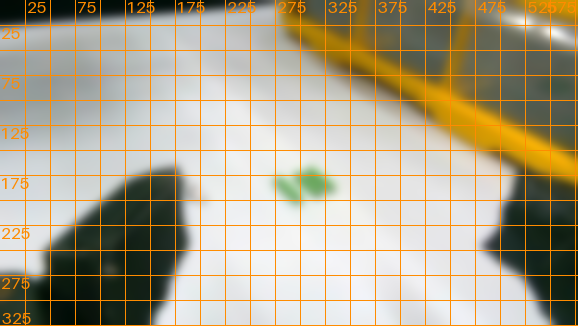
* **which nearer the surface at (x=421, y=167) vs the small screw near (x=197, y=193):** the small screw near (x=197, y=193)
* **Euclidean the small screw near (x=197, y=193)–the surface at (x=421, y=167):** 0.160 m
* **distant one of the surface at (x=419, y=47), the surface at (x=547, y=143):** the surface at (x=419, y=47)
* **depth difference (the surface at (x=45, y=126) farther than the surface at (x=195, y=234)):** 0.087 m
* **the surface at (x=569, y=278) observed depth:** 0.073 m
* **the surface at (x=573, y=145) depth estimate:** 0.263 m
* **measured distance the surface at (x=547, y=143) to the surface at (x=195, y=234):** 0.246 m
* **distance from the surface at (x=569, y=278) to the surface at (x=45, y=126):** 0.345 m
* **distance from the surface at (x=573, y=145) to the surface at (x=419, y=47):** 0.149 m
